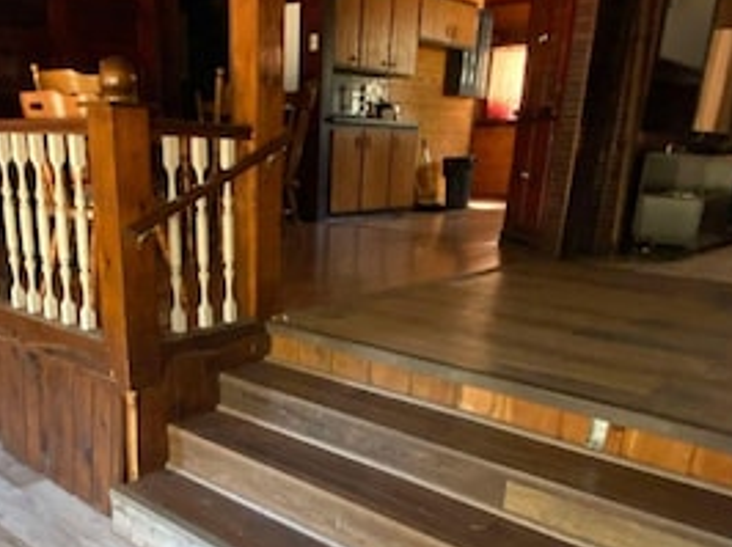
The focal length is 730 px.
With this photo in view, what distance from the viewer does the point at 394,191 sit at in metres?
7.67

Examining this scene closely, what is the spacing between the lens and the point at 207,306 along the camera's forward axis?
2849 millimetres

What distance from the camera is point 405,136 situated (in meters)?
7.65

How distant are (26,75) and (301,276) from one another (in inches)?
97.9

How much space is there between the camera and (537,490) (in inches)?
80.5

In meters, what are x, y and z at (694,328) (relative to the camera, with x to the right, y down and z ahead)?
(1.35, 0.27, 3.22)

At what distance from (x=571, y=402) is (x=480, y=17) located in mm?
7369

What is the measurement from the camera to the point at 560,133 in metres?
4.91

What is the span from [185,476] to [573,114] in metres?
3.36

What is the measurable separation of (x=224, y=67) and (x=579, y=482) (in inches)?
240

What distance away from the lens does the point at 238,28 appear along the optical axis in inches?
114

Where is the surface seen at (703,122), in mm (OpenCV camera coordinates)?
(2782, -1176, 6830)

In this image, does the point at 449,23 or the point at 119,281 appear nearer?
the point at 119,281

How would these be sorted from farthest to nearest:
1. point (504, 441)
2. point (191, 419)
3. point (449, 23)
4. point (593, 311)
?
point (449, 23) > point (593, 311) > point (191, 419) > point (504, 441)

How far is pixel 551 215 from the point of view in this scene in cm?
498

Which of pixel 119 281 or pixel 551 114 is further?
pixel 551 114

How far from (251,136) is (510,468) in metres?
1.59

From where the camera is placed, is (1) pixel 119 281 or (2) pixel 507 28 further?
(2) pixel 507 28

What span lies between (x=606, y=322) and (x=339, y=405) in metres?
1.30

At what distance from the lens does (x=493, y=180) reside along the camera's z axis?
1067 centimetres

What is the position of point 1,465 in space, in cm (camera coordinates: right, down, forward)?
(-167, 88, 304)

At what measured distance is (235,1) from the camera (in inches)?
113

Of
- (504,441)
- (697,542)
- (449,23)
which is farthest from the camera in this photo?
(449,23)
